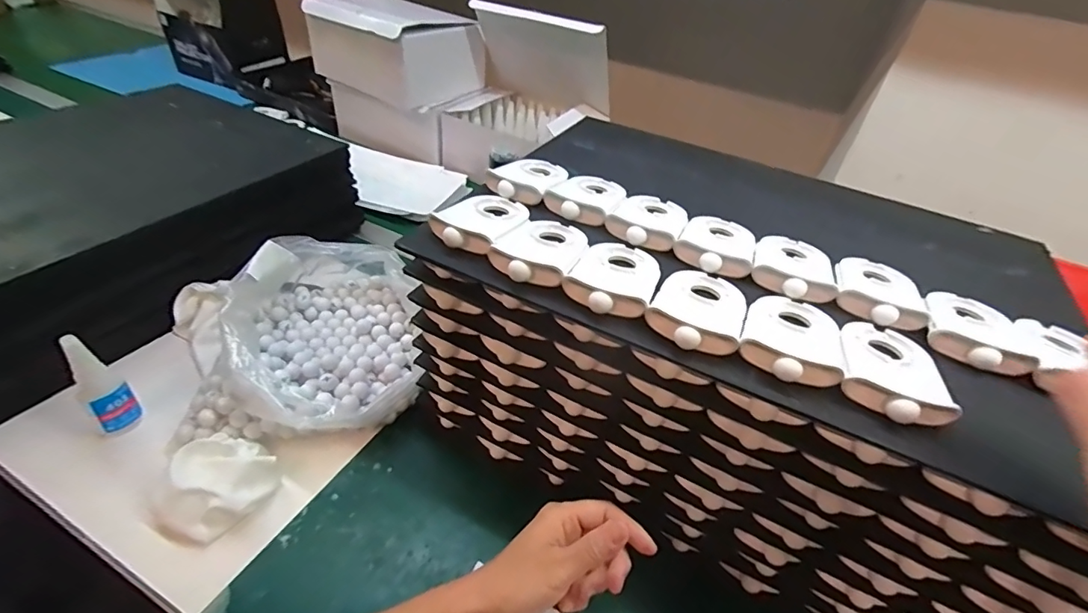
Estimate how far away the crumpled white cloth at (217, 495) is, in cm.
41.1
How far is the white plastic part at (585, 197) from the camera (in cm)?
44.6
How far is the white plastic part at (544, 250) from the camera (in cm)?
37.1
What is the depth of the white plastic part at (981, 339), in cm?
34.8
